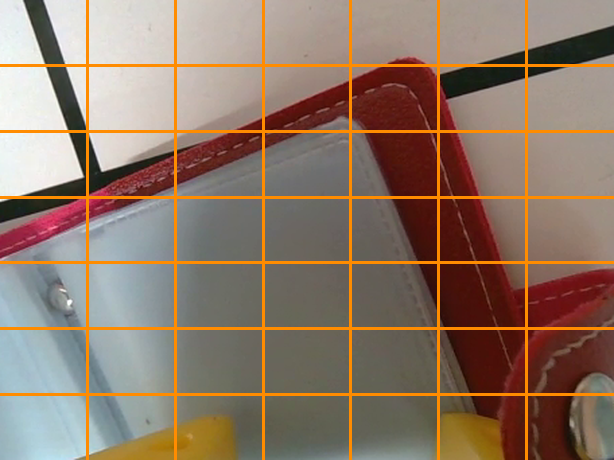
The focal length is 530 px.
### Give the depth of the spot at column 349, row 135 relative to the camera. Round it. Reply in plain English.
Depth: 8 cm.

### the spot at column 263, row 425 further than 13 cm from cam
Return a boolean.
False

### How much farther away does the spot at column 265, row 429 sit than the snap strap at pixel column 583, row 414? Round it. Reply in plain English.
By about 4 cm.

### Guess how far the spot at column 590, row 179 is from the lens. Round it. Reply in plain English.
The camera is 8 cm from the spot at column 590, row 179.

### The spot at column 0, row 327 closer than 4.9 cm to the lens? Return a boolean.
False

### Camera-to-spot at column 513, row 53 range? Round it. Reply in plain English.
That's 8 cm.

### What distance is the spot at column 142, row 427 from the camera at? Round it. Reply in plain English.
10 cm.

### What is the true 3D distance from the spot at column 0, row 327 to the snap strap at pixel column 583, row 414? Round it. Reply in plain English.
About 10 cm.

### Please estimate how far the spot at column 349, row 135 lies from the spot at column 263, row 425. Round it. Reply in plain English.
My estimate is 5 cm.

